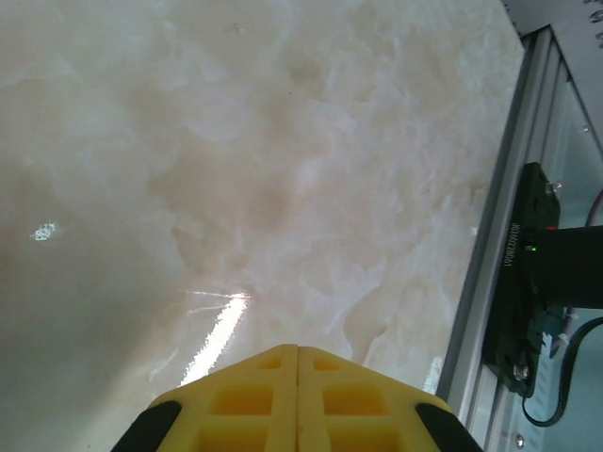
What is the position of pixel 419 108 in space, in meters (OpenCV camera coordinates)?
(0.081, -0.079, 0.241)

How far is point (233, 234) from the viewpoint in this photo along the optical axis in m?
0.147

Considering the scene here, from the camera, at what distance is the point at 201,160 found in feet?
0.463

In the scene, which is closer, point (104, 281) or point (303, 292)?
point (104, 281)

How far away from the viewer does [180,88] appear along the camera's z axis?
5.45 inches

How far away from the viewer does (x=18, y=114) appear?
10.6cm

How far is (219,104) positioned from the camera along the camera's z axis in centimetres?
14.8

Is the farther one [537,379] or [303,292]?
[537,379]

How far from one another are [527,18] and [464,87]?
0.800ft

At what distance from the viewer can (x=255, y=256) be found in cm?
15.2

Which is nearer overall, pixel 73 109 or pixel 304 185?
pixel 73 109

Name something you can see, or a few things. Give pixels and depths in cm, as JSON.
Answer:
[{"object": "black mounting block", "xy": [526, 282], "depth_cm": 28.4}, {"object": "aluminium rail", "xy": [490, 235], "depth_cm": 28.9}]

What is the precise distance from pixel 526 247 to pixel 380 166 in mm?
165

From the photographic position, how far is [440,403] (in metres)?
0.064

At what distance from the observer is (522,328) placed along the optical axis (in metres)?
0.277

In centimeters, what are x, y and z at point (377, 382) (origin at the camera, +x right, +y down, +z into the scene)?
(1.6, 3.0, 7.1)

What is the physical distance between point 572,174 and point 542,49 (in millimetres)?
149
